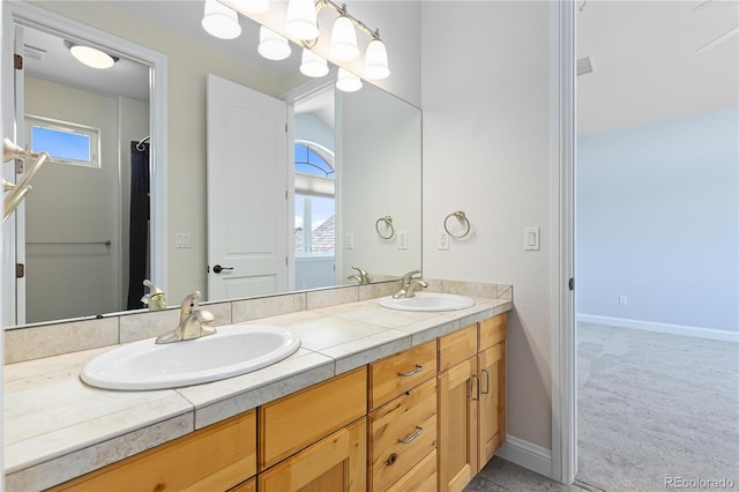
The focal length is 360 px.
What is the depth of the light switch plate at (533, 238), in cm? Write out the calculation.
Edge pixels: (532, 227), (532, 251)
True size ≈ 11.8 cm
Size in pixels = 251 − 227 = 24 px
Distance from the camera = focal length × true size ÷ size in pixels = 360 × 11.8 ÷ 24 = 177.0 cm
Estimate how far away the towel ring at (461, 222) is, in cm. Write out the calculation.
Edge pixels: (457, 210), (457, 239)
True size ≈ 16.6 cm
Size in pixels = 239 − 210 = 29 px
Distance from the camera = focal length × true size ÷ size in pixels = 360 × 16.6 ÷ 29 = 206.1 cm
